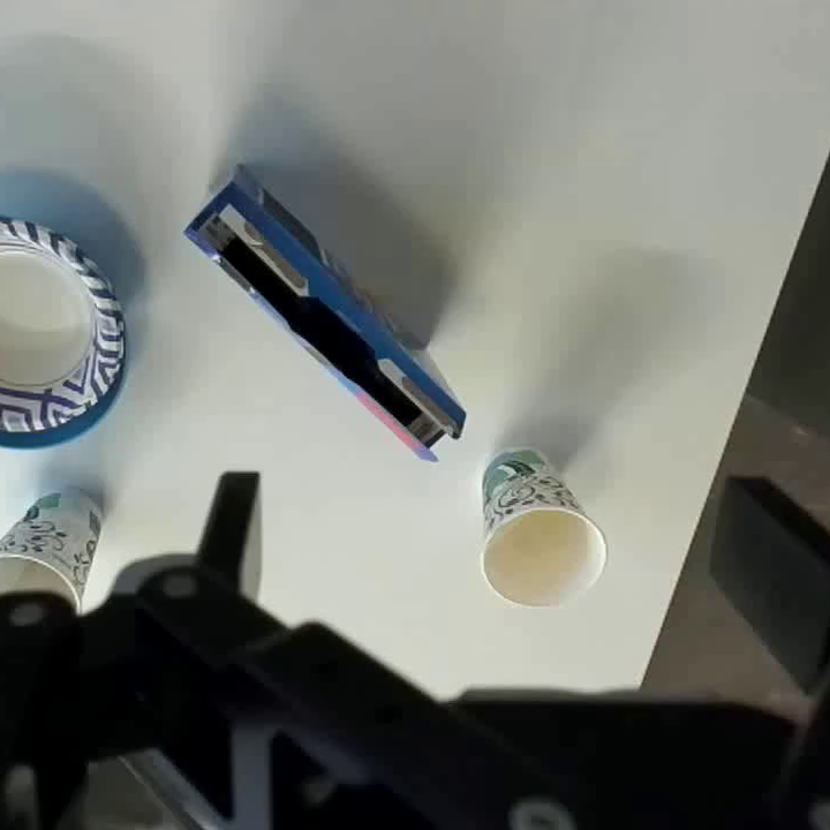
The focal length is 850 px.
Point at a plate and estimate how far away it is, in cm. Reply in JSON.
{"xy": [24, 316], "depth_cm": 61.0}
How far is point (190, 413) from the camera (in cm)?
68.3
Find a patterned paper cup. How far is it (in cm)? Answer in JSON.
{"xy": [534, 507], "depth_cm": 60.8}
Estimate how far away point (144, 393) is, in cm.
67.6
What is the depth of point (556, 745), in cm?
8.9
